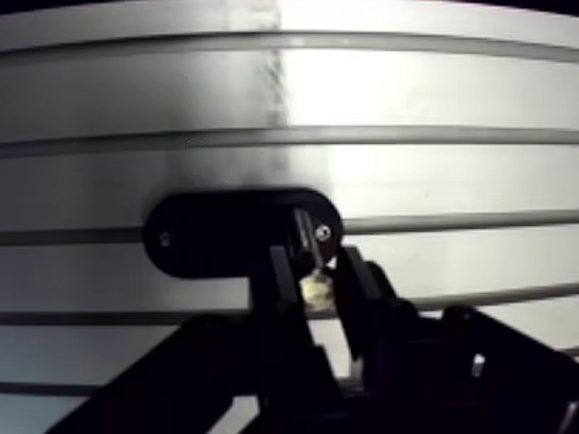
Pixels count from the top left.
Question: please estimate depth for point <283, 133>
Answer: 11.2 inches

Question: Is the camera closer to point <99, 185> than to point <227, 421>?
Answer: yes

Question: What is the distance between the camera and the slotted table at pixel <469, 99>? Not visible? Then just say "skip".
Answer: 11.3 inches

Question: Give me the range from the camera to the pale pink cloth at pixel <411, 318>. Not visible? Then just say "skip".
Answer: skip

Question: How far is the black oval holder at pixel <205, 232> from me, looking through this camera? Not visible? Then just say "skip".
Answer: 10.9 inches

